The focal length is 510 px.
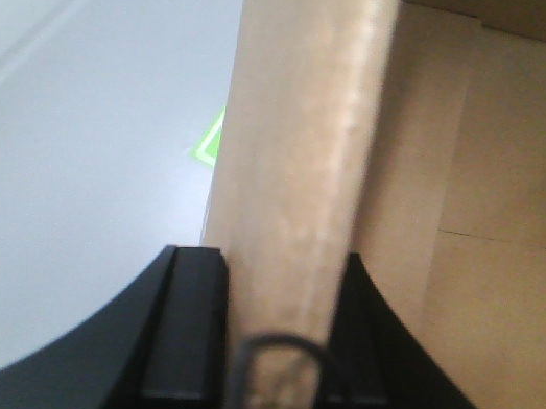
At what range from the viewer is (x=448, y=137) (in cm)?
33.6

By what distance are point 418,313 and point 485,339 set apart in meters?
0.05

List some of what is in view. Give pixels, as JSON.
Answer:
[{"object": "green marking", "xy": [208, 143]}]

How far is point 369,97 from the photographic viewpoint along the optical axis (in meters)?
0.07

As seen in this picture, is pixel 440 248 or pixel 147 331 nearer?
pixel 147 331

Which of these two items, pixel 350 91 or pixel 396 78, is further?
pixel 396 78

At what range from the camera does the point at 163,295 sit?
0.296ft

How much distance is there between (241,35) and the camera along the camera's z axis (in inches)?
8.42

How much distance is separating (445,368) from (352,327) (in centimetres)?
26.8

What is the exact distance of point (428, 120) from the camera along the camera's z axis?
0.34 metres

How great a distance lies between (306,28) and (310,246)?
0.04 meters

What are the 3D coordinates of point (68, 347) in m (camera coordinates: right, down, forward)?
(-0.028, 0.019, 0.070)

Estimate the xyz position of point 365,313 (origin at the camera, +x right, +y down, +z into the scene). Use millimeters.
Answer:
(16, 19, 92)

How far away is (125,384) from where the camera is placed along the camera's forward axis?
0.219 feet

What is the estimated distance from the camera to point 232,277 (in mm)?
98

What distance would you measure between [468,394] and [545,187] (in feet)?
0.48

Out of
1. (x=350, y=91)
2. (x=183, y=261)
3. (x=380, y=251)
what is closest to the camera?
(x=350, y=91)

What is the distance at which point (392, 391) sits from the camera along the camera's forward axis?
75 mm
